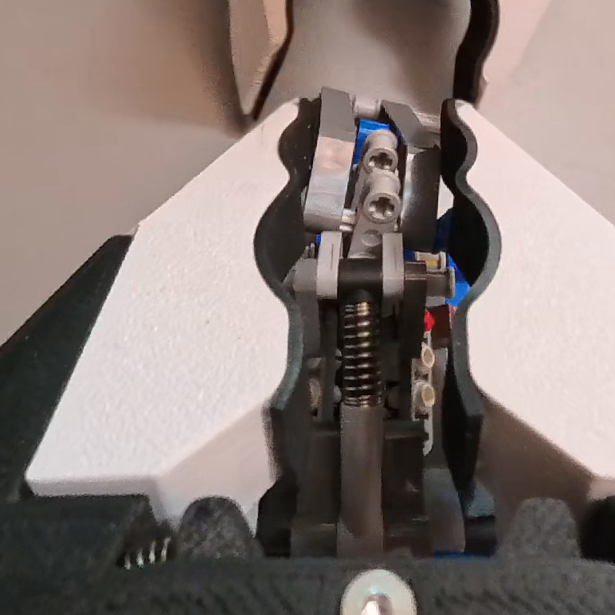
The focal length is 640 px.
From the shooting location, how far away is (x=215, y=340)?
0.081 metres

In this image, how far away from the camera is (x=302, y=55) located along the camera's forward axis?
7.14 inches

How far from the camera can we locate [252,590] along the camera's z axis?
0.058 metres

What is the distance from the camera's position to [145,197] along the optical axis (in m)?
0.172

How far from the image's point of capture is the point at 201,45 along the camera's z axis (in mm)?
178

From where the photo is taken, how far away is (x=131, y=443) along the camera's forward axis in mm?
73

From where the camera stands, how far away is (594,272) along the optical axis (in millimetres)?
84
